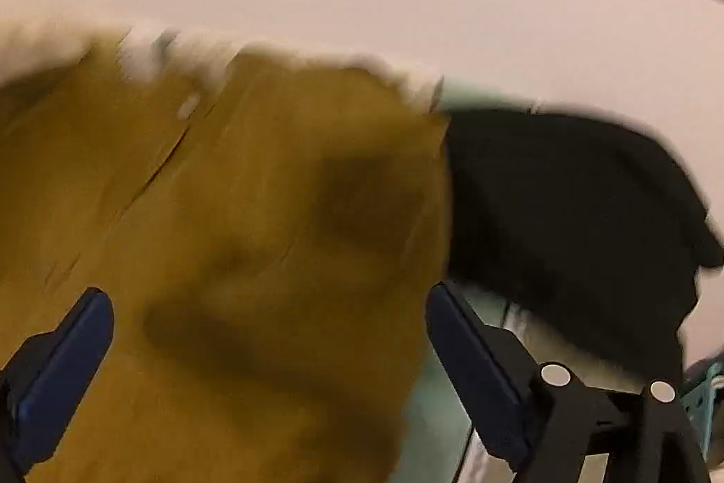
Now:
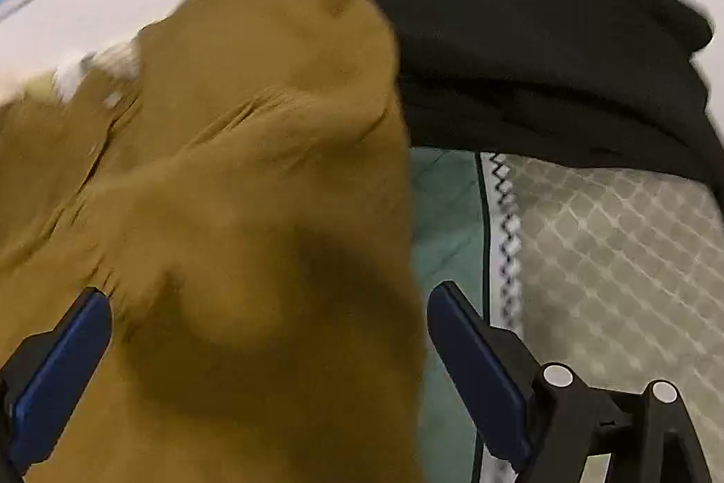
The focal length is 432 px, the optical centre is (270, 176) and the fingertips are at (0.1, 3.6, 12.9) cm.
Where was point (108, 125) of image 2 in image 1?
[178, 136]
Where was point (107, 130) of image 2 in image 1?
[177, 141]
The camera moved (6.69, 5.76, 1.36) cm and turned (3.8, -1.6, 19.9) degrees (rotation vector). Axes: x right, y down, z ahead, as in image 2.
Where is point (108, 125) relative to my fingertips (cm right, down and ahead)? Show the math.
Match in image 1: (178, 136)
Lens distortion: too large to triangulate
Estimated depth: about 33.6 cm
Right of the camera: about -13.3 cm
Down from the camera: about -4.1 cm
Offset = (right, down, depth) - fingertips = (-13.3, -4.1, 33.6) - (0.1, 3.6, 12.9) = (-13.4, -7.7, 20.7) cm
Between the fingers? no
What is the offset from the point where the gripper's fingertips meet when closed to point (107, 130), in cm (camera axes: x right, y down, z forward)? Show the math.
Match in image 1: (177, 141)
Lens distortion: too large to triangulate
Estimated depth: about 33.3 cm
Right of the camera: about -13.3 cm
Down from the camera: about -3.7 cm
Offset = (right, down, depth) - fingertips = (-13.3, -3.7, 33.3) - (0.1, 3.6, 12.9) = (-13.4, -7.3, 20.4) cm
Between the fingers? no
